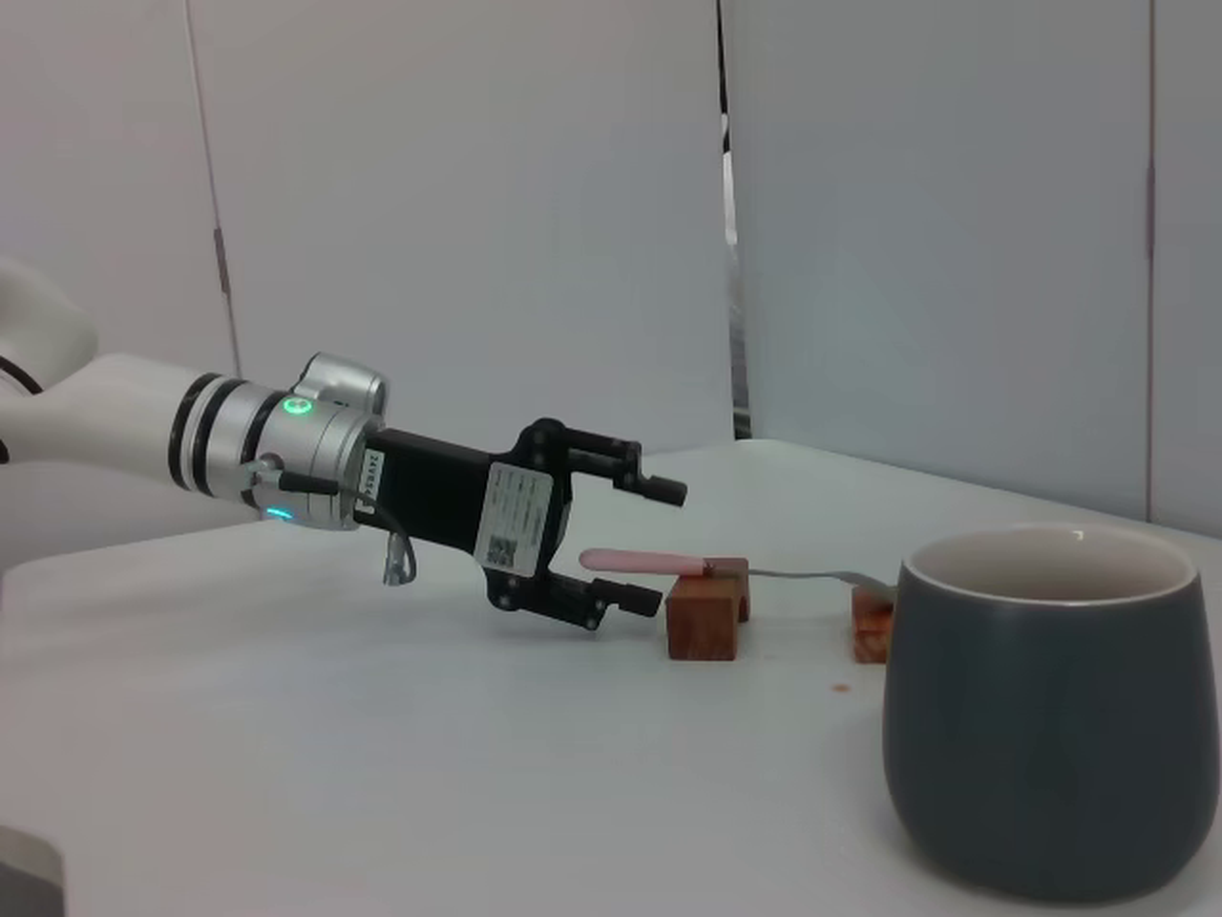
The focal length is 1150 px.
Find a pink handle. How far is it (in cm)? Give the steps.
Pixel: (600, 558)
Endpoints: (579, 559), (707, 565)
Apparent span = sqrt((707 - 579)^2 + (565 - 559)^2) = 128 px
Real span: about 6.0 cm
Distance from the camera = focal length * real span / apparent span = 1150 * 6.0 / 128 = 53.9 cm
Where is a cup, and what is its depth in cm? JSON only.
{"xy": [1051, 707], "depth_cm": 30.1}
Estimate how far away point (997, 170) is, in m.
0.73
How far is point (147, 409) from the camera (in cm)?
53.7
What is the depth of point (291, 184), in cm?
82.6
